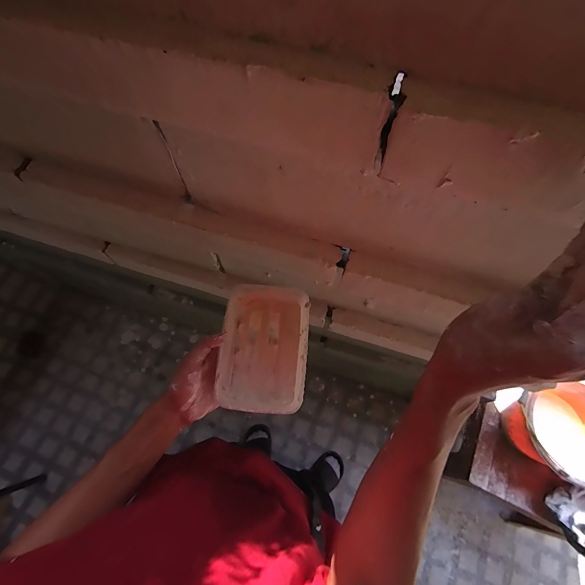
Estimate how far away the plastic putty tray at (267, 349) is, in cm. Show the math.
Opposite edges: (262, 285), (262, 413)
True size ≈ 18.1 cm
Apparent size = 413 − 285 = 128 px
Focal length ≈ 320 px
Distance from the camera = focal length × true size ÷ apparent size = 320 × 18.1 ÷ 128 = 45.2 cm
